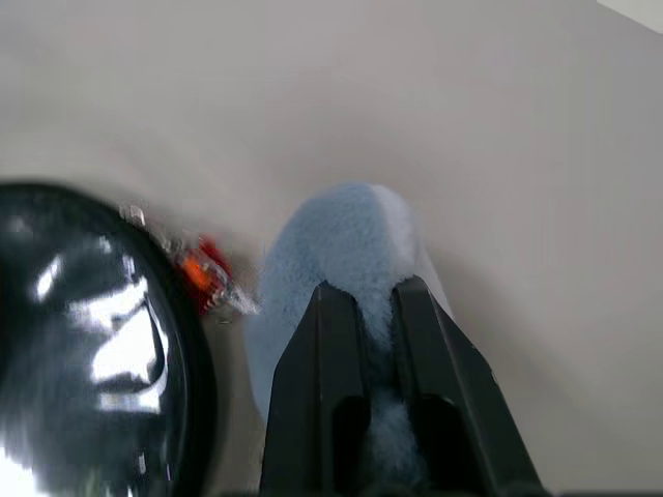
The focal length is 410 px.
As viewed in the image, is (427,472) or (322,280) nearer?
(427,472)

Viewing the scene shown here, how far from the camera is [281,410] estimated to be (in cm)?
6.1

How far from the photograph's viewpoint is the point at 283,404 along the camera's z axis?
0.062 metres

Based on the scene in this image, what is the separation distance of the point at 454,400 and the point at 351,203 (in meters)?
0.052

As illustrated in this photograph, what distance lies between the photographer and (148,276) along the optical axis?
0.460 ft

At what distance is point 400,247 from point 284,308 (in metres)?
0.037

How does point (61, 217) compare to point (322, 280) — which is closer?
point (322, 280)

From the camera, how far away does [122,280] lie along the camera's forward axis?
0.143 m

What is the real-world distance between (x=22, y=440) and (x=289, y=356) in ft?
0.420

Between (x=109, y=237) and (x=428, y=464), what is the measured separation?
0.130 meters

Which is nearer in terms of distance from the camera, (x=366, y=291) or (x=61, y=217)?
(x=366, y=291)

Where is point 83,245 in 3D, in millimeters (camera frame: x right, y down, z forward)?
(-89, -1, 147)

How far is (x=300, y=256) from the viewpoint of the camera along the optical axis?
0.336ft

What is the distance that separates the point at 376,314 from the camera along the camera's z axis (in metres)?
0.077

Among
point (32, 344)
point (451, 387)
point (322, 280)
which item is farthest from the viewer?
point (32, 344)

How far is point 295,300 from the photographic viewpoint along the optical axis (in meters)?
0.102

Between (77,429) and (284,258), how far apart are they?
0.098 m

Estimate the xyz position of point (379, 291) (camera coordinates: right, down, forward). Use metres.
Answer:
(0.010, 0.008, 0.079)

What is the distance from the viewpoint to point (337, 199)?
0.334 ft

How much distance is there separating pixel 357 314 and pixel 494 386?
0.026m

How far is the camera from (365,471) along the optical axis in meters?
0.063

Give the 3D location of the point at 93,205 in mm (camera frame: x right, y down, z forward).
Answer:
(-86, -16, 150)

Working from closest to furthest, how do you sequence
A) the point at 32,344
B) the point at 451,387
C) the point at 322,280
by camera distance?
the point at 451,387 → the point at 322,280 → the point at 32,344
